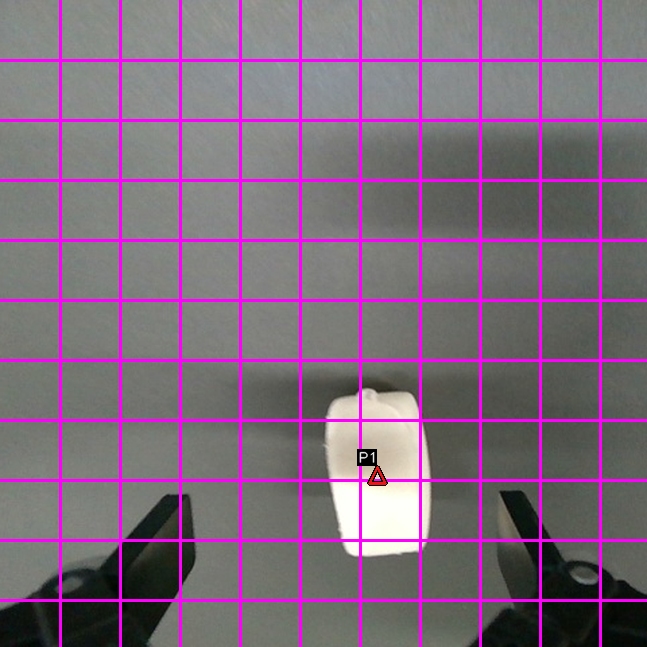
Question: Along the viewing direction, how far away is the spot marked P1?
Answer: Looks like 19.8 cm.

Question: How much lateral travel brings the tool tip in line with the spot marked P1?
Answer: Roughly 0.9 cm to the right for the spot marked P1.

